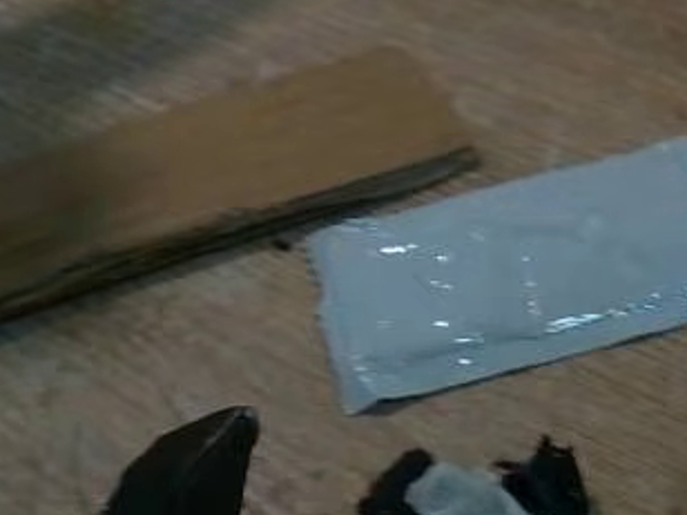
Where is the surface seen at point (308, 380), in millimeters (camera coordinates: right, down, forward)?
(-5, 18, 136)

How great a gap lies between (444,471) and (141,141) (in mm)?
88

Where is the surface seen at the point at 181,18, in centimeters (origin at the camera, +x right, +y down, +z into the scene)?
(-3.5, -5.2, 20.7)

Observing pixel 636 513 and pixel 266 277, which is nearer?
pixel 636 513

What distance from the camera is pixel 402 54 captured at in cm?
18.0

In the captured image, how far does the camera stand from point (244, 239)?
155mm

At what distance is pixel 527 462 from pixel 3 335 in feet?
0.28

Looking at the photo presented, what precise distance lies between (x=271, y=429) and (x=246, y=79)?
0.276 feet

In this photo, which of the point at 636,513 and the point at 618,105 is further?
the point at 618,105

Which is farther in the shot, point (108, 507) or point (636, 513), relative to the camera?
point (636, 513)

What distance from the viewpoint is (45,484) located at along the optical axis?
0.419 ft

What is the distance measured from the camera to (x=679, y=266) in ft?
0.45

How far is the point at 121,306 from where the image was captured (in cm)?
14.9

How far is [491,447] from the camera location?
12.3 cm

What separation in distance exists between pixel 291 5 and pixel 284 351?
0.317ft

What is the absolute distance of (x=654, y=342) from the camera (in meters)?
0.13

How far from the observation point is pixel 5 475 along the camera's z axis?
0.424 ft

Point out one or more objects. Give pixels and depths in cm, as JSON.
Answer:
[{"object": "pale foil sachet", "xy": [552, 270], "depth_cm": 14.1}]
